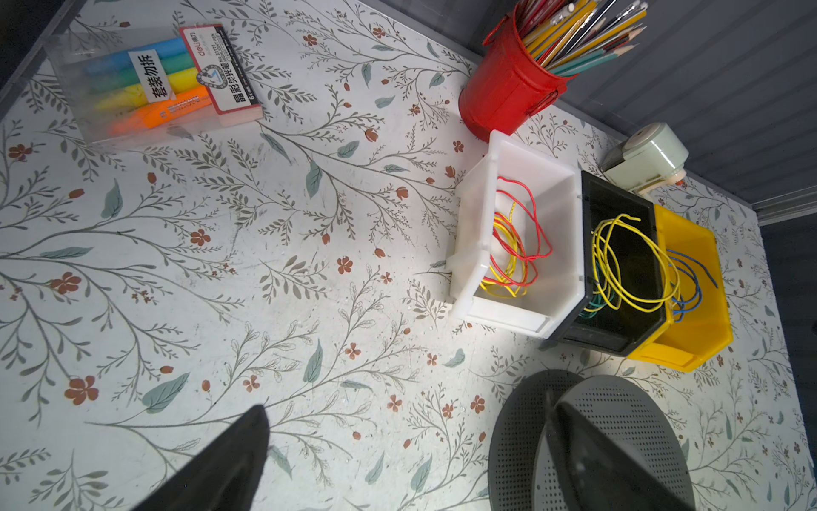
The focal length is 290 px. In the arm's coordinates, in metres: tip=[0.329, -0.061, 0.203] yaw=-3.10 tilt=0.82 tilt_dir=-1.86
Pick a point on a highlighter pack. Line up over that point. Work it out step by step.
Highlighter pack: pixel (146, 84)
Spot straight below the gripper: (338, 376)
Gap right in the image ≈ -0.184 m
Gap up in the image ≈ 0.231 m
Image right, in the arm's axes = (cos(yaw), sin(yaw)) = (cos(-3.10), sin(-3.10)) = (-0.999, -0.042)
Image up, in the arm's axes = (-sin(yaw), cos(yaw)) = (0.042, -0.999)
Move = gap right × image right + gap up × image up = -0.184 × (-0.999, -0.042) + 0.231 × (0.042, -0.999) = (0.194, -0.223) m
Goal = tip + move = (0.329, -0.061) + (0.194, -0.223) = (0.523, -0.284) m
Length of the move = √(0.194² + (-0.223)²) = 0.296 m
Lined up already (within 0.02 m)? 0.296 ≥ 0.02, so no
